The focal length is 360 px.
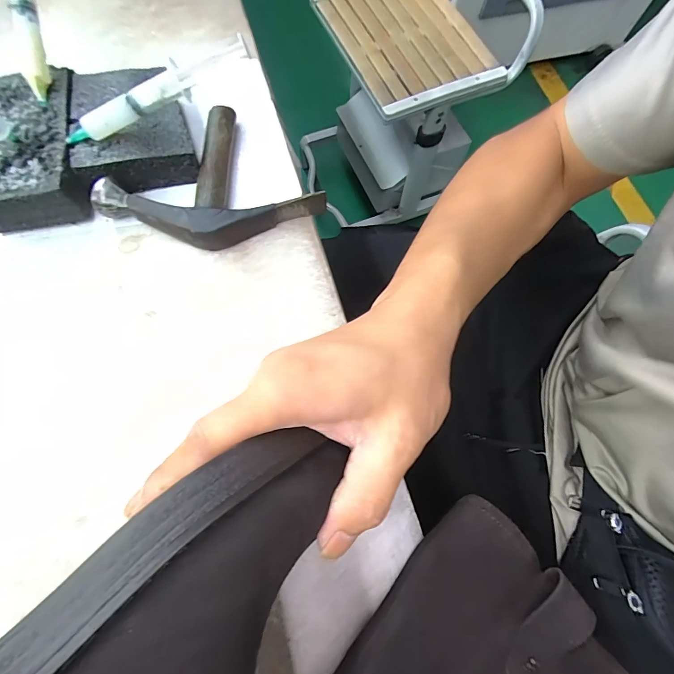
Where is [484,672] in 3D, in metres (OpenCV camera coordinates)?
(0.082, 0.188, 0.199)

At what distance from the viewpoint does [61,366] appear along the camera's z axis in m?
0.281

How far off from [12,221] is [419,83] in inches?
31.92

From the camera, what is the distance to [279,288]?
0.890 ft

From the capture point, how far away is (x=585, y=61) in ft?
4.477

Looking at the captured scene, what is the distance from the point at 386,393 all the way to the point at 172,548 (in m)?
0.098

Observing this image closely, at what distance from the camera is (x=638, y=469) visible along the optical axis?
264 millimetres

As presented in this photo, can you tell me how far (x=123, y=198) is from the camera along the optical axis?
267 millimetres

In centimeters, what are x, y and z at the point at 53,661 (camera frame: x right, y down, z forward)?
(-8.4, 9.6, 10.6)

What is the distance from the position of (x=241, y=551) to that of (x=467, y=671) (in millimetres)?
164

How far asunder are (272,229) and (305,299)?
6.6 centimetres

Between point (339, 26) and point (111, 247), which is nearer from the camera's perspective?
point (111, 247)

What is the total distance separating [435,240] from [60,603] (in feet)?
0.788

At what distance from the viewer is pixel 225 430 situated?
147 mm

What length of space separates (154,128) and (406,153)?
0.802m

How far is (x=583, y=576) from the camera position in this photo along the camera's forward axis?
29.3 centimetres

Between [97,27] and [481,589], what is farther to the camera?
[97,27]

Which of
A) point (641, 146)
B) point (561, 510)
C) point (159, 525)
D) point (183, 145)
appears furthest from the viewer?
point (561, 510)

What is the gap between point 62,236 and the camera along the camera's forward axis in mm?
281

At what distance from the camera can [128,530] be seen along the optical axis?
12.4 cm

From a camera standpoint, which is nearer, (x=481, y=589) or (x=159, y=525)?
(x=159, y=525)

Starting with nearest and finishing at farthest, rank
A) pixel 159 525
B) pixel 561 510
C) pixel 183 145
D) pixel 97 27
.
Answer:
1. pixel 159 525
2. pixel 183 145
3. pixel 561 510
4. pixel 97 27

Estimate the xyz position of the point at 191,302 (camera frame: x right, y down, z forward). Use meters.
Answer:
(-0.109, -0.026, 0.267)
